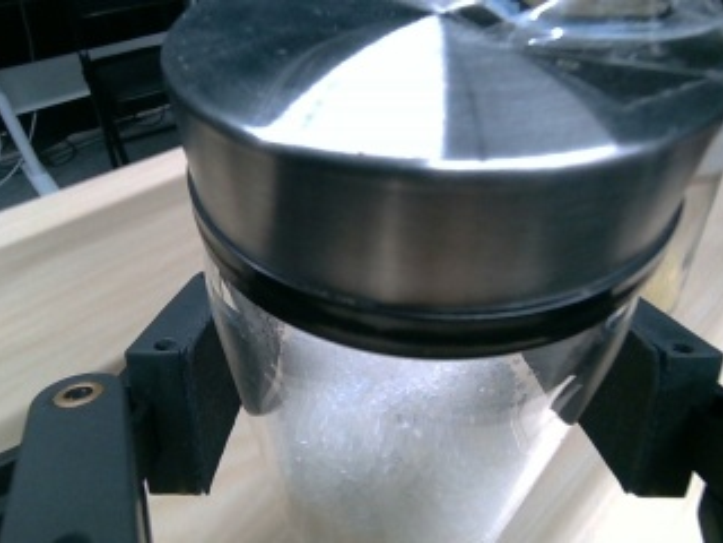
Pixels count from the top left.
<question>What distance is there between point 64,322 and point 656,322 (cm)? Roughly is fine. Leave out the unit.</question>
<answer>32</answer>
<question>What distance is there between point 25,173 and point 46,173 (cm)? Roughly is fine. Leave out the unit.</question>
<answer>10</answer>
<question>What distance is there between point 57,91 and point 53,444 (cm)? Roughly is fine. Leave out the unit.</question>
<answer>199</answer>
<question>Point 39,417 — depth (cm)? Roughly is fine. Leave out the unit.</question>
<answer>6</answer>
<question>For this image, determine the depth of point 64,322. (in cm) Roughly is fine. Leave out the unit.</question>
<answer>30</answer>
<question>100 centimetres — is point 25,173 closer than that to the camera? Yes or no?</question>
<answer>no</answer>
